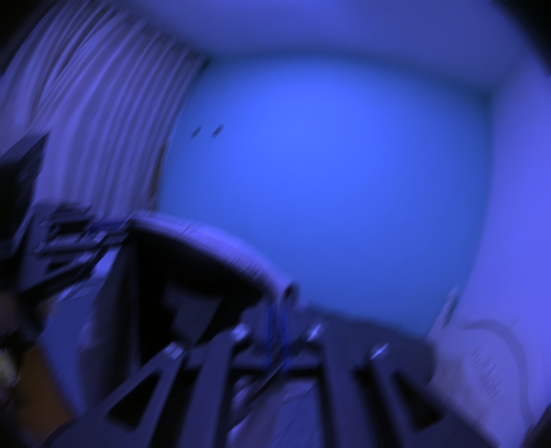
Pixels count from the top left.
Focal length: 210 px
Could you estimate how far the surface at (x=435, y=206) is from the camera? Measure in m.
1.02 m or so.
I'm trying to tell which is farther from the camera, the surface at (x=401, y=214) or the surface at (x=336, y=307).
The surface at (x=336, y=307) is further away.
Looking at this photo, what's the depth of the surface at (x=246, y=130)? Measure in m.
The surface at (x=246, y=130) sits about 1.50 m away.
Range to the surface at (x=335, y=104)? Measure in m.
Looks like 1.23 m.
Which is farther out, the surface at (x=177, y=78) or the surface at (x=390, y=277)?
The surface at (x=177, y=78) is more distant.
